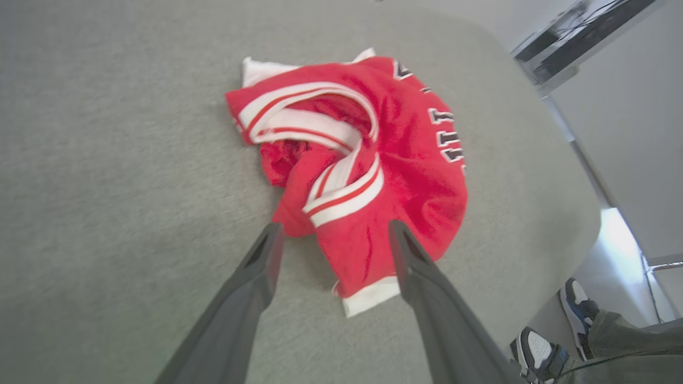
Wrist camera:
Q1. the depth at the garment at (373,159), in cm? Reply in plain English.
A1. The garment at (373,159) appears at a camera distance of 17.7cm.

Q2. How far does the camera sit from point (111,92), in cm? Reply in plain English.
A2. From the viewpoint of this photo, point (111,92) is 17.7cm away.

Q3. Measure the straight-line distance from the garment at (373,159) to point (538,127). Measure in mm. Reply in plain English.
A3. The garment at (373,159) and point (538,127) sit about 419mm from each other.

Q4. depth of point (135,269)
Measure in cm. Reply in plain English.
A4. The depth of point (135,269) is 14.6cm.

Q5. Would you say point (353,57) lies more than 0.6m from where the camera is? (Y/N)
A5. N

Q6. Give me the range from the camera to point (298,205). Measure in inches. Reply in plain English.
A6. From the lens, point (298,205) is about 6.8in away.

